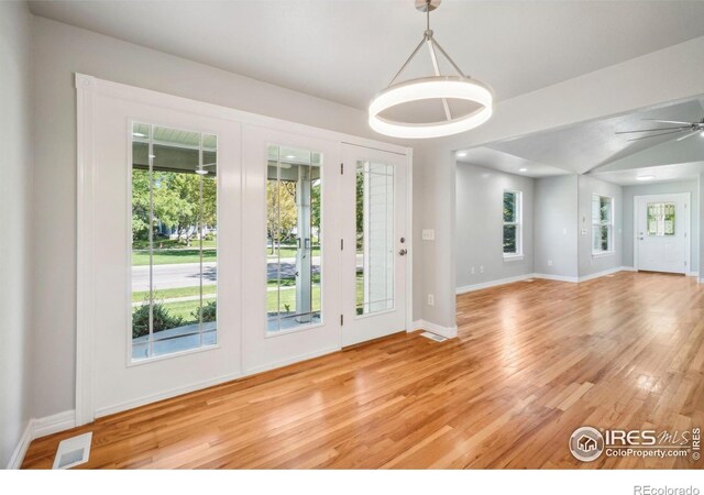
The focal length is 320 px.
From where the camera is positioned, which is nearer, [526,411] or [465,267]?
[526,411]

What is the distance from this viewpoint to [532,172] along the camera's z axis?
281 inches

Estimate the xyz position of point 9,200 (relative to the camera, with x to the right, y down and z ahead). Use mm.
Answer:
(-1611, -220, 1525)

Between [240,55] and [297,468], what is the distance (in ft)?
8.67

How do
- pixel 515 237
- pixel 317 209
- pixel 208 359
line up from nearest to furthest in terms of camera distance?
pixel 208 359
pixel 317 209
pixel 515 237

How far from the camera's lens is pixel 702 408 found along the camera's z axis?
7.10 feet

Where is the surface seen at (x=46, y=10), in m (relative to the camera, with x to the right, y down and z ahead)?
(-1.76, -1.36, 1.87)

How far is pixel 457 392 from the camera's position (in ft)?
7.98

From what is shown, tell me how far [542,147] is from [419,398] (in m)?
5.05

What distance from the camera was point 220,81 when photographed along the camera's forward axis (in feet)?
8.32

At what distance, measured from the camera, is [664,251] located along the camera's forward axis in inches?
332

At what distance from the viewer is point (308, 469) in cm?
163

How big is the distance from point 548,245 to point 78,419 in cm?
867

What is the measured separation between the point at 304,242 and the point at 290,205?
0.36m

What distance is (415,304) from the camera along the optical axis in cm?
391

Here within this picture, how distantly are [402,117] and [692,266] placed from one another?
369 inches

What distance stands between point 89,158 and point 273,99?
142 cm

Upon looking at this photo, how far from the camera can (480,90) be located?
1479mm

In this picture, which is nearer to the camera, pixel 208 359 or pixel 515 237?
pixel 208 359

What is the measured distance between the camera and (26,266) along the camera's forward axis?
1.80m

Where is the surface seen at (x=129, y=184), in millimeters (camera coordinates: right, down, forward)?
(-1494, -424, 2176)

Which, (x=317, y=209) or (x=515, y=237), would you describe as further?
(x=515, y=237)

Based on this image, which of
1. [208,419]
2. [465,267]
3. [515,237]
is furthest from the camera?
[515,237]
